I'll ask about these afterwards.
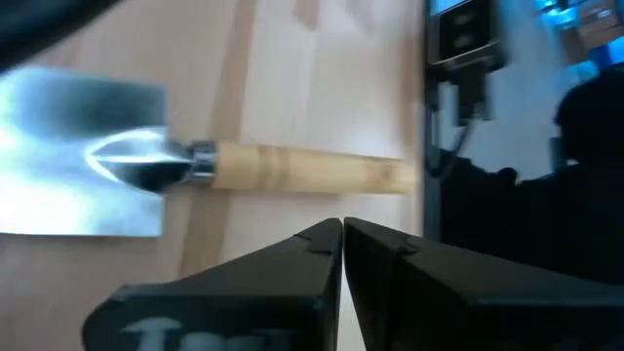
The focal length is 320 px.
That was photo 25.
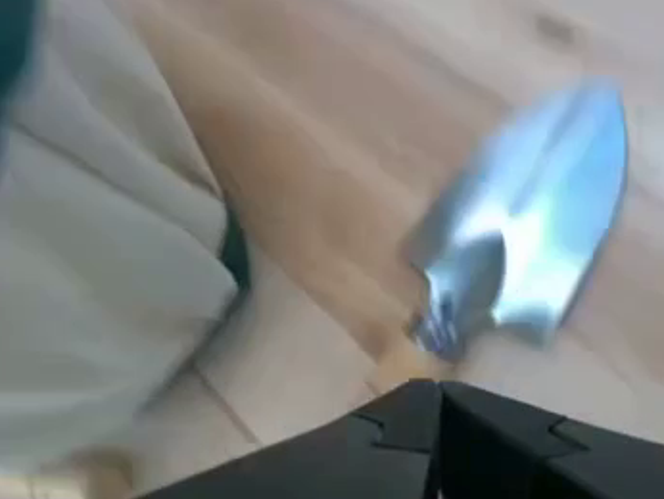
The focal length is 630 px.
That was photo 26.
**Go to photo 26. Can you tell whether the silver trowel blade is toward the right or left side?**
Right

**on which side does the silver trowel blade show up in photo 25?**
Left

